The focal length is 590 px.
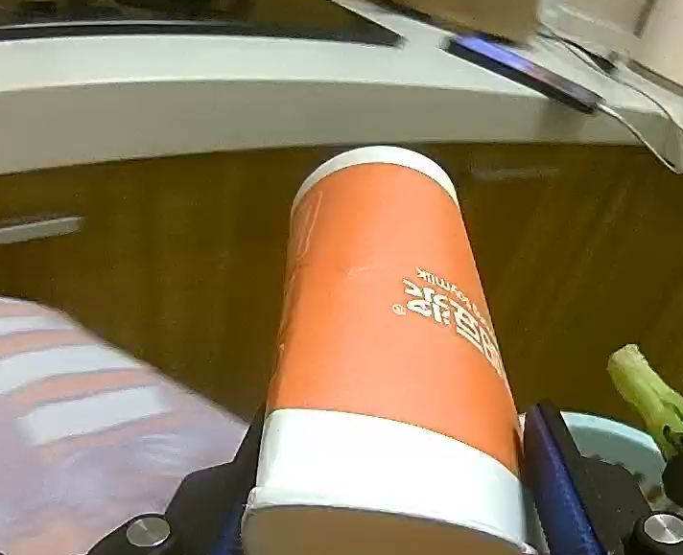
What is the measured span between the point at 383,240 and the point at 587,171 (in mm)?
625

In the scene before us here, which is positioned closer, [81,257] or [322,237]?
[322,237]

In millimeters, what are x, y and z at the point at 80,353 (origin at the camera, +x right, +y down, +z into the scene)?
(-133, 38, 277)

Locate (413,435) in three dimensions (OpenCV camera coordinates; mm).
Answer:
(11, 25, 92)

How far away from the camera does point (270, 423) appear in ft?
0.327

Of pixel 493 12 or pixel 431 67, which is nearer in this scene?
pixel 431 67

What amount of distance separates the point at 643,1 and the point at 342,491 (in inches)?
55.53

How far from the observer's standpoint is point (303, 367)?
105mm

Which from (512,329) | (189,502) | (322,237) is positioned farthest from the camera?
(512,329)

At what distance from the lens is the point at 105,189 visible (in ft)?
1.143

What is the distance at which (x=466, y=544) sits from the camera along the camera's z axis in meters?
0.087

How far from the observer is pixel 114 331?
42.6 cm

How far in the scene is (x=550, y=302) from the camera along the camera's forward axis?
0.855m

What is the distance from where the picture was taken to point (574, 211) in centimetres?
72.0

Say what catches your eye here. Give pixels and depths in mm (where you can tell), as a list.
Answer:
- basket [601,438]: 412 mm
- white counter [75,98]: 289 mm
- vegetable [673,405]

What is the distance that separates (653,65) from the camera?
876 millimetres

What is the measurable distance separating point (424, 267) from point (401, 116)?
1.091ft
